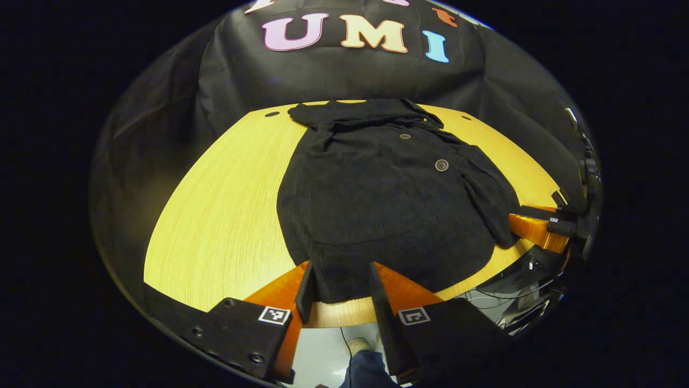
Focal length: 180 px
Q1. Give the depth of the black buttoned garment seen at (x=377, y=204) relative to the camera.
[A] 18 centimeters
[B] 28 centimeters
A1. [A]

Q2. The yellow wooden table seen at (x=226, y=204) to the surface at (x=461, y=178), how far?
[A] 146 centimeters
[B] 69 centimeters
[C] 33 centimeters
A2. [C]

Q3. What is the depth value of the yellow wooden table seen at (x=226, y=204)?
[A] 13 centimeters
[B] 18 centimeters
A3. [B]

Q4. Checking: how far is the surface at (x=305, y=118) from my camera right now?
[A] 8 centimeters
[B] 35 centimeters
[C] 16 centimeters
[D] 4 centimeters
A4. [B]

